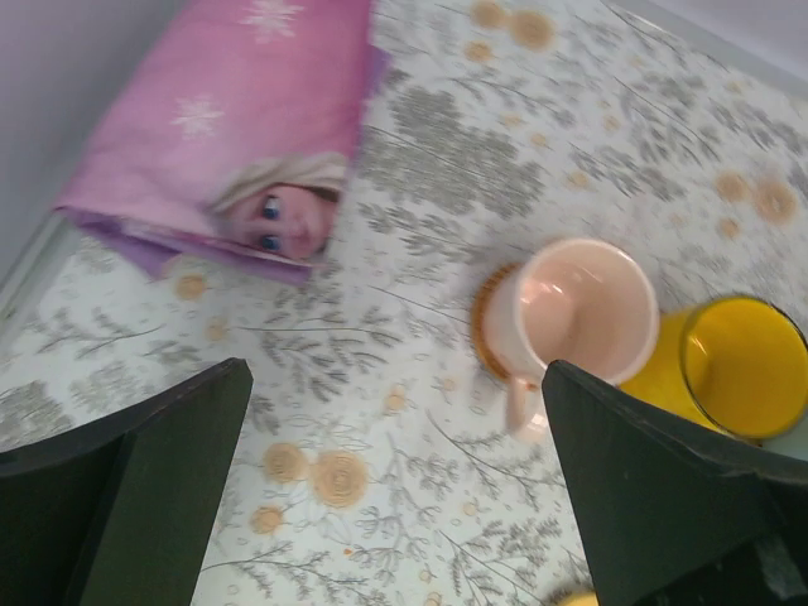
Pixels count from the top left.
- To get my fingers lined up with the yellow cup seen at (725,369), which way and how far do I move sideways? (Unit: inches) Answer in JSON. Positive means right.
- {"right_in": 9.5}
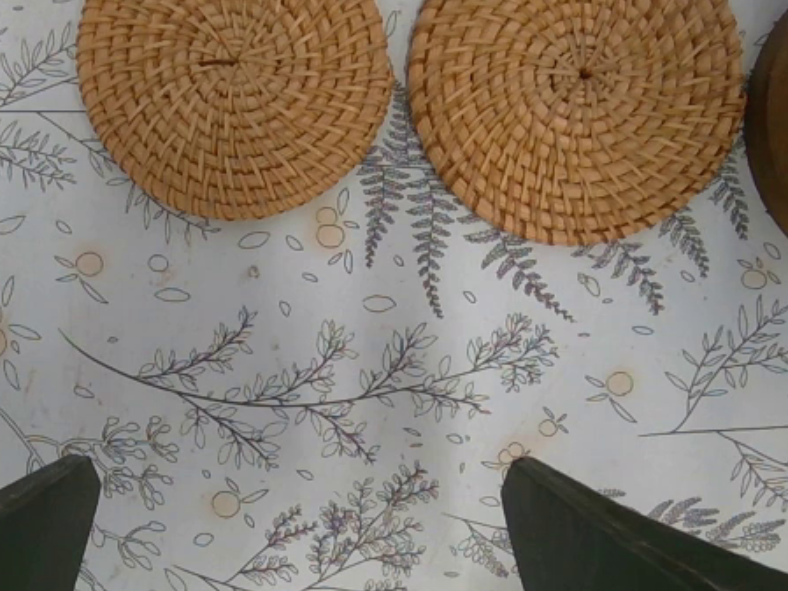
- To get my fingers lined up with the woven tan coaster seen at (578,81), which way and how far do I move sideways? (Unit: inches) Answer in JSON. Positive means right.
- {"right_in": 3.4}
